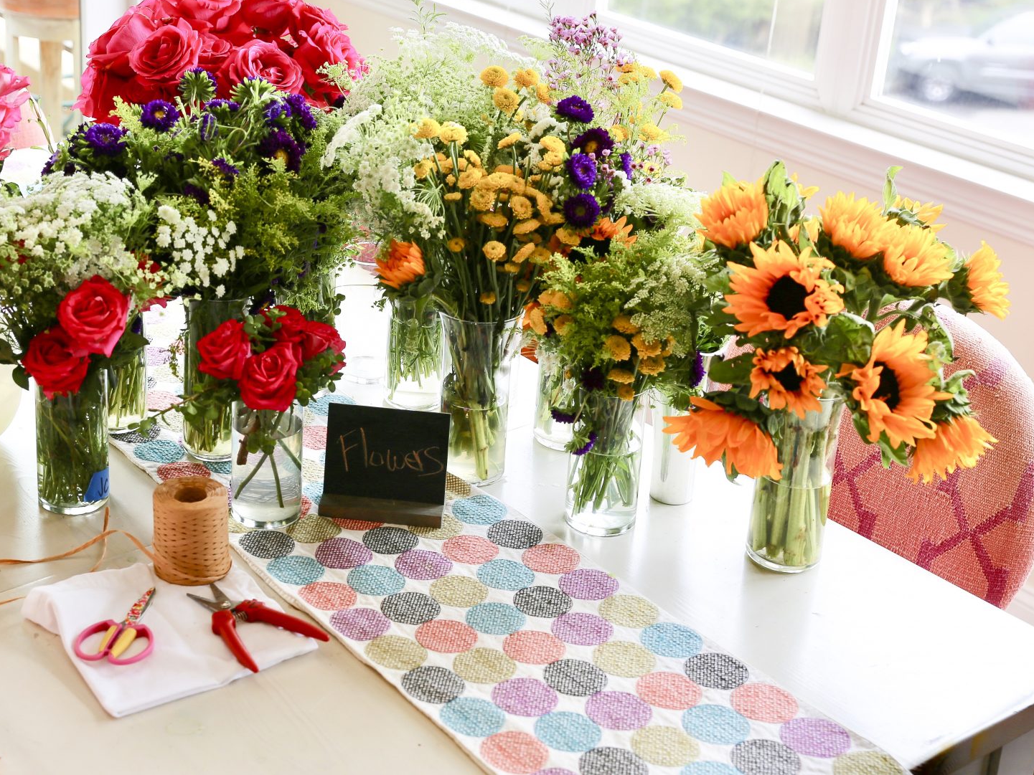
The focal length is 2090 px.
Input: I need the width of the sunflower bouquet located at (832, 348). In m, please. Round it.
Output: 0.3 metres
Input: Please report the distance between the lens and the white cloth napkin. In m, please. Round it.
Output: 2.4 metres
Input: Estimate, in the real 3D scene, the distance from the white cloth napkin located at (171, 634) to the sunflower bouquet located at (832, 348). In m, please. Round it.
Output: 0.8 metres
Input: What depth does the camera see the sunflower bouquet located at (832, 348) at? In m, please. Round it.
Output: 2.3 metres
